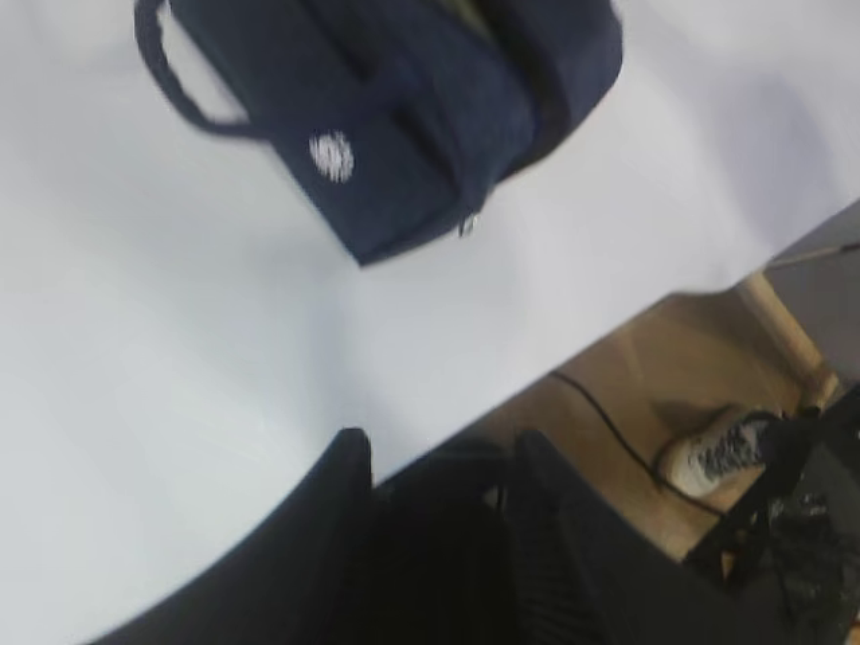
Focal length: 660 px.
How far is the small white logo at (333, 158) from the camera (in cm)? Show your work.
Physical span ≈ 2.9 cm
Opposite edges: (325, 134), (341, 181)
Apparent span = √((341 - 325)² + (181 - 134)²) = 50 px
Distance = focal length · physical span / apparent span = 660 · 2.9 / 50 = 38.3 cm
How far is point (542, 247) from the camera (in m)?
0.499
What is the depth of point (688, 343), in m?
1.585
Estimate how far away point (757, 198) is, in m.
0.586
